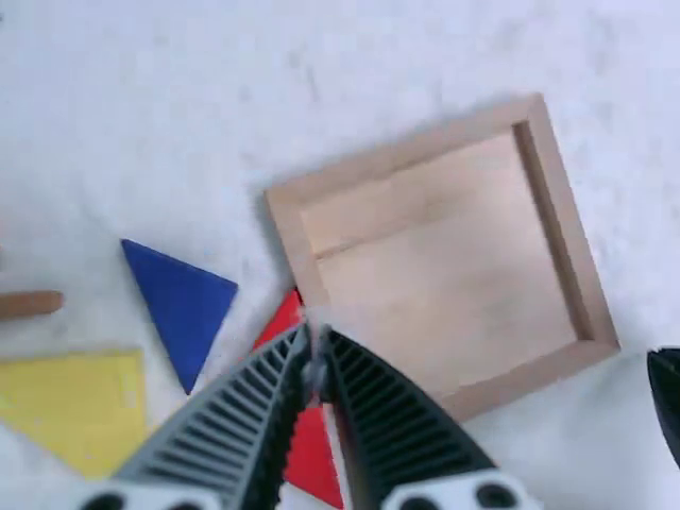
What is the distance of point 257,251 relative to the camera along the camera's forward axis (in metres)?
0.193

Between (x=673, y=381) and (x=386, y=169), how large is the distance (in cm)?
13.9

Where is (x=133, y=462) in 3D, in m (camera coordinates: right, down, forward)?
(-0.034, 0.034, 0.079)

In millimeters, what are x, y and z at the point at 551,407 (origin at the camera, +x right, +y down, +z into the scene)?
(92, 66, 209)

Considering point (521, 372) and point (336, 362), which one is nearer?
point (336, 362)

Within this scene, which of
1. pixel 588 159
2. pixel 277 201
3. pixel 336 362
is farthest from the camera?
pixel 588 159

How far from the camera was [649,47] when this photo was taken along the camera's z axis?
0.671 feet

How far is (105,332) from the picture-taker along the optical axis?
0.188m

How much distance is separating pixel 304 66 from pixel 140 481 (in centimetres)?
16.1

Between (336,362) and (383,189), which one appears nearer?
(336,362)

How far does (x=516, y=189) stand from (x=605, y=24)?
0.262ft

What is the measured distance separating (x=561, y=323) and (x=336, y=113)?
0.421ft

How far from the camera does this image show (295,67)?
0.191 meters

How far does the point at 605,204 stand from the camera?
8.11 inches

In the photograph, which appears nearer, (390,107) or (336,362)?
(336,362)

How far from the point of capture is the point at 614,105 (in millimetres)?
204

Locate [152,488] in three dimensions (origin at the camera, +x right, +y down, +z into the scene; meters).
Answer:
(-0.029, 0.036, 0.074)

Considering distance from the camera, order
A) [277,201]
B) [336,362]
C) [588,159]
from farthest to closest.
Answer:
[588,159], [277,201], [336,362]

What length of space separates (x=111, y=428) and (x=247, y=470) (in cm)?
13.2

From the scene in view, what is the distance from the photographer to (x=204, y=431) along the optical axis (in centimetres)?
8.6

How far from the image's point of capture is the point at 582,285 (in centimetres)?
20.2

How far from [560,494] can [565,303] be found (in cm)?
8.5

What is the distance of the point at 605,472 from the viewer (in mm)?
213
